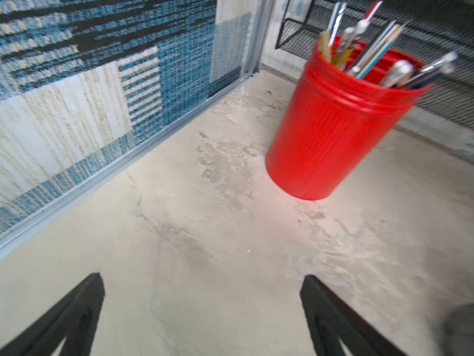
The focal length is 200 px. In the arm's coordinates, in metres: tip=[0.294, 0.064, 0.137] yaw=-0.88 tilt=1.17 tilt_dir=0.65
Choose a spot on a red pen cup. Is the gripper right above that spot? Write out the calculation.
Red pen cup: at (329, 132)
Going straight down, the gripper lands at: (193, 318)
Offset right in the picture: about 0.124 m
Offset up in the picture: about 0.135 m
Picture right, in the arm's axes = (cos(yaw), sin(yaw)) = (cos(-0.88), sin(-0.88)) = (0.637, -0.771)
Picture up, in the arm's axes = (-sin(yaw), cos(yaw)) = (0.771, 0.637)
Move = offset right * picture right + offset up * picture up = 0.124 * (0.637, -0.771) + 0.135 * (0.771, 0.637) = (0.183, -0.010) m
New position = tip + move = (0.294, 0.064) + (0.183, -0.010) = (0.477, 0.054) m
Distance to move = sqrt(0.183^2 + (-0.010)^2) = 0.183 m
Lined up (within 0.02 m)? 0.183 >= 0.02, so no
